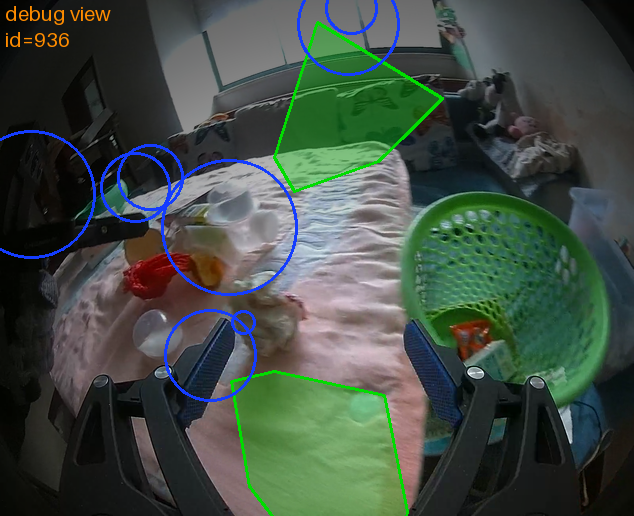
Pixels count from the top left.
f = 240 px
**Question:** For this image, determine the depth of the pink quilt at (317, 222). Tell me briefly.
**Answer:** Approximately 32.2 centimeters.

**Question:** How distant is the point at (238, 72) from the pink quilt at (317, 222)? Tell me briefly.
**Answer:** Roughly 223.2 centimeters in a straight line.

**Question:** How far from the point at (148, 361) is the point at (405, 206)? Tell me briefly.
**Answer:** My estimate is 37.4 centimeters.

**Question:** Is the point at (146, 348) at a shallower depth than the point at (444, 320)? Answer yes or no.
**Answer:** Yes.

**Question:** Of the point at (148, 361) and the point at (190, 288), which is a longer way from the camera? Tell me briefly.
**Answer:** The point at (190, 288), it's more distant.

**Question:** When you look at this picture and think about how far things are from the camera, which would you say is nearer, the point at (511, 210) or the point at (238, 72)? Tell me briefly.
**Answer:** The point at (511, 210) sits closer.

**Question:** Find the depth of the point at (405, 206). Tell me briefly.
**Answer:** 31.8 centimeters.

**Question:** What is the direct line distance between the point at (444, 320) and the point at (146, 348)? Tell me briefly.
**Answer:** That's roughly 45.3 centimeters.

